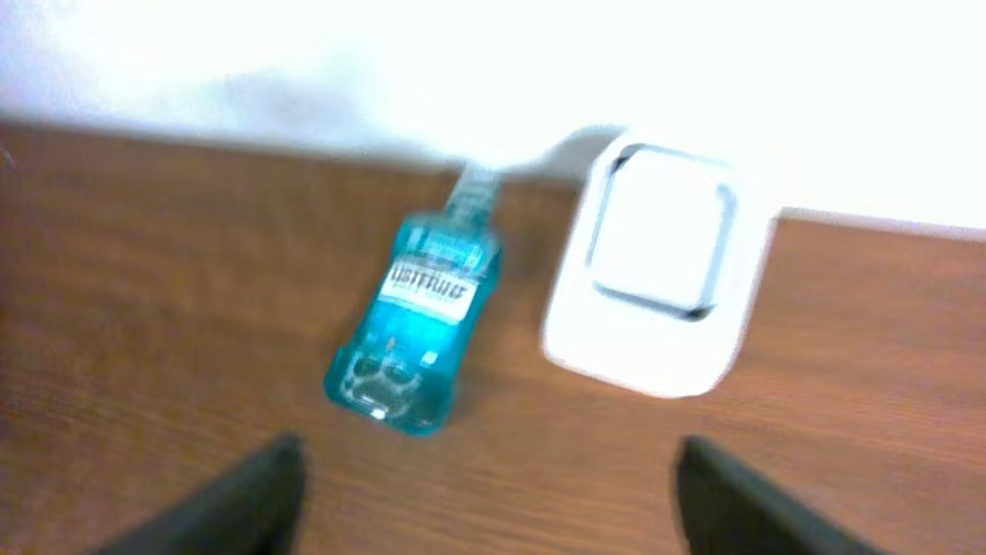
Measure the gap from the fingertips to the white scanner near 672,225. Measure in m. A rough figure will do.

0.21m

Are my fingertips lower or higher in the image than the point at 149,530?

higher

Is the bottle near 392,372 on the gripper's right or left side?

left

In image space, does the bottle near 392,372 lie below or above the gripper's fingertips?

above

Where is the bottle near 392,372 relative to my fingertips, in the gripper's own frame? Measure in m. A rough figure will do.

left by 0.06m / down by 0.10m / forward by 0.17m

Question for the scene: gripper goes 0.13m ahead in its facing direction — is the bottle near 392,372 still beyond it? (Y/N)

Y

